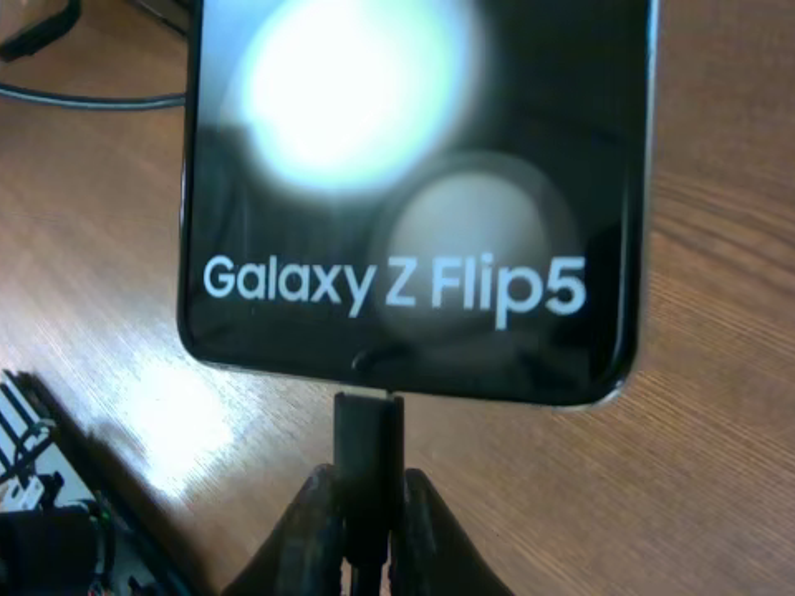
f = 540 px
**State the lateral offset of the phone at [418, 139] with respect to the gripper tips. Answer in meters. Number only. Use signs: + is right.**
+0.006

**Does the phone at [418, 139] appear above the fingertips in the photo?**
yes

